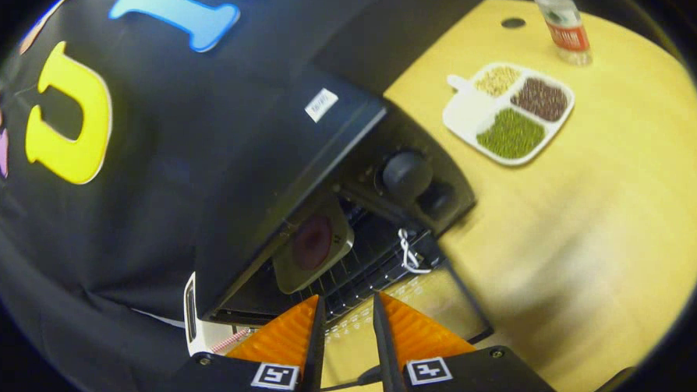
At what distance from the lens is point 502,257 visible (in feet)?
0.742

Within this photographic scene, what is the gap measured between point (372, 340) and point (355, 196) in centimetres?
24.3

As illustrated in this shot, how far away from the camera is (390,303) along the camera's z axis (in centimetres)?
12.1

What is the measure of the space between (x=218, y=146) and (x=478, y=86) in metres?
0.440

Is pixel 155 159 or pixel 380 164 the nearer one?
pixel 380 164

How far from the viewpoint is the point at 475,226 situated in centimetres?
26.3

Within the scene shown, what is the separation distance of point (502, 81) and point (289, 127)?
302mm

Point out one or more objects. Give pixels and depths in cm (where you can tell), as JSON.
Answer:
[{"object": "black oven", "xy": [277, 181], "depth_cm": 21.3}, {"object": "small white cord", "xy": [409, 252]}, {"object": "plate", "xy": [313, 245]}]

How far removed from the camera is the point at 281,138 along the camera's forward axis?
0.808 ft

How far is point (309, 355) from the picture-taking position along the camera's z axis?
7.7 centimetres

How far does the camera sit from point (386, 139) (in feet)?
0.527

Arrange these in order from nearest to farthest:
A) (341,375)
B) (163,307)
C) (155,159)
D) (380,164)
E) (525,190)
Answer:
(380,164) → (525,190) → (341,375) → (155,159) → (163,307)

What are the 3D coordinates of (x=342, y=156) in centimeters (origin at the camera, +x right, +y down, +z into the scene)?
(-0.4, -2.9, 16.0)

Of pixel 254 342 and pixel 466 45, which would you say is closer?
pixel 254 342

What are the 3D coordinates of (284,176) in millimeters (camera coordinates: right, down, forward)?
(-54, -19, 206)

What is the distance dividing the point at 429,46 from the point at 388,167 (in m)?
0.430

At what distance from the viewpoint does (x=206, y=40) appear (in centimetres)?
26.6

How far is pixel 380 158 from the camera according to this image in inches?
6.67
